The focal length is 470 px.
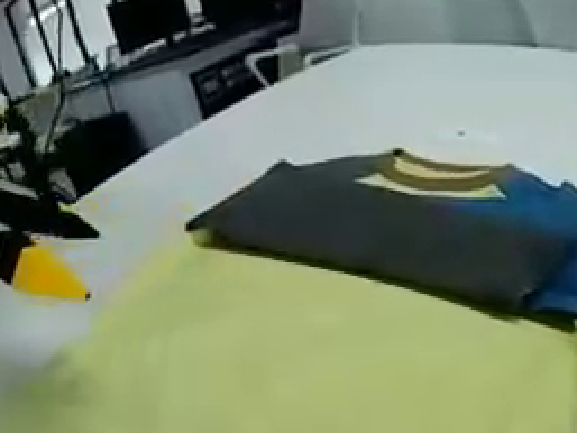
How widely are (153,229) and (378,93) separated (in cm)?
42.9

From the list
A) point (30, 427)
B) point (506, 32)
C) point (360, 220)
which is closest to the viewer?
point (30, 427)

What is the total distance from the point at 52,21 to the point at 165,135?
13.850ft

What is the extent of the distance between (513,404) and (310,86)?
2.475ft

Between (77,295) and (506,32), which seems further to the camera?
(506,32)

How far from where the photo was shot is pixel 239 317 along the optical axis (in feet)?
1.044

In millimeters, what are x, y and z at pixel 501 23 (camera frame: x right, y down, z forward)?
(889, -903, 1826)

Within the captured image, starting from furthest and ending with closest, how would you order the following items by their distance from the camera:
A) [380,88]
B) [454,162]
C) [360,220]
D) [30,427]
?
[380,88] → [454,162] → [360,220] → [30,427]

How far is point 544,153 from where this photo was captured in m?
0.439

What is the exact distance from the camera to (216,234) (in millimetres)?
426

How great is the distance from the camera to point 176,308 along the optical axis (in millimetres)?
348

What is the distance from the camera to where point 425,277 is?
301 mm

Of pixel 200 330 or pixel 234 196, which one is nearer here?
pixel 200 330

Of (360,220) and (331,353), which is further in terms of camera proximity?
(360,220)

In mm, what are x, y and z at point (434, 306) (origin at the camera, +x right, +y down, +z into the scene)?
(91, 54, 280)

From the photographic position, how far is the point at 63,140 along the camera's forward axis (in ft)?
8.535

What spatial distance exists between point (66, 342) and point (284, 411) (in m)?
0.218

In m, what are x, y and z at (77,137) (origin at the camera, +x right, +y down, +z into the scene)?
(-1.229, -0.512, 2.576)

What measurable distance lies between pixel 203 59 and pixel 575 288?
2.219 metres

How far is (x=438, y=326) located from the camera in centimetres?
26.4

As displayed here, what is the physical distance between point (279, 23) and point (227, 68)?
0.445 metres

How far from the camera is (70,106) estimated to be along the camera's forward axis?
289.4 cm

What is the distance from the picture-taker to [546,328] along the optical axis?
9.43 inches
